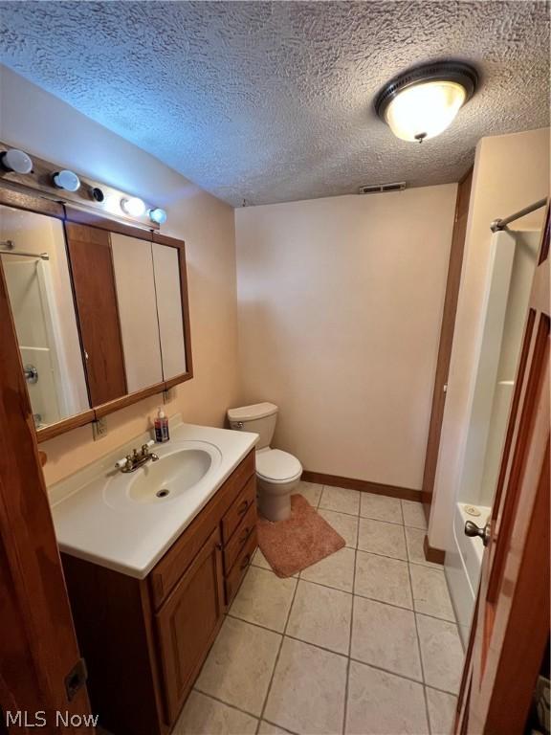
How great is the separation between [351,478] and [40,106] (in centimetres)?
278

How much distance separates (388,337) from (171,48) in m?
1.88

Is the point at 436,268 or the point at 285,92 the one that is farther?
the point at 436,268

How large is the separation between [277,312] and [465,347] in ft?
4.31

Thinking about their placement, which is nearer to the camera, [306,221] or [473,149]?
[473,149]

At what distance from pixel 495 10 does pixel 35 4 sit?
114 centimetres

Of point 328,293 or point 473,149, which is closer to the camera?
point 473,149

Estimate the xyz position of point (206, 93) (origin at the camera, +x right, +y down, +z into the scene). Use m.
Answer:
(-0.25, -0.97, 1.05)

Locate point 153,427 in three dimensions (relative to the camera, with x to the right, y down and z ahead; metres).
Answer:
(-0.66, 0.32, 1.60)

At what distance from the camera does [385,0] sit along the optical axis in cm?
72

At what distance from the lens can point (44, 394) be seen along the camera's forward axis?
1062 mm

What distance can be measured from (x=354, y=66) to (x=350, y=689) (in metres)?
2.33

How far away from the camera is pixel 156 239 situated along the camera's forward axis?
4.89 ft

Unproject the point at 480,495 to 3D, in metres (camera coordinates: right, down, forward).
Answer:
(1.13, 0.70, 1.64)

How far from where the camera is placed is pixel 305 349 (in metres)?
2.38

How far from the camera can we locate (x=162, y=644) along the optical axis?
98 cm

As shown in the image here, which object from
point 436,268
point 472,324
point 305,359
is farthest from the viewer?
point 305,359

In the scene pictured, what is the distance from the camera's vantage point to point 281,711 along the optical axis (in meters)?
1.19

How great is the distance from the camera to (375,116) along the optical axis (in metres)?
1.19

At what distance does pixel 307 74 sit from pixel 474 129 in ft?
2.81

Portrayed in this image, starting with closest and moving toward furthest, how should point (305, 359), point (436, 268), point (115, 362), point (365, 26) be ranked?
point (365, 26)
point (115, 362)
point (436, 268)
point (305, 359)

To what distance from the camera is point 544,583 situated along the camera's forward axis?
0.47 m

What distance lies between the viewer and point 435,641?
4.69 feet
